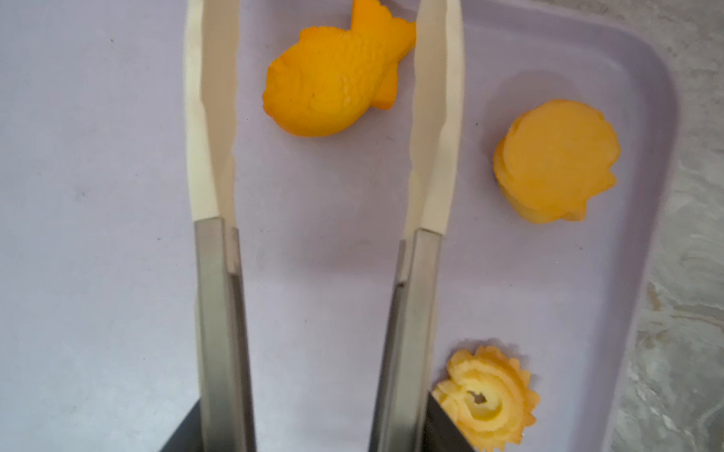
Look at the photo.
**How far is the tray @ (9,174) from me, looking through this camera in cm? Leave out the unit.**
11.9

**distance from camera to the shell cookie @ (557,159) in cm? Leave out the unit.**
13.3

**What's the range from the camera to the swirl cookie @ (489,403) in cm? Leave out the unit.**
15.1

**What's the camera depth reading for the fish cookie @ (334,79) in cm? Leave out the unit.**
11.7

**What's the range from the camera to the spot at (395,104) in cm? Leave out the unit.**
13.7

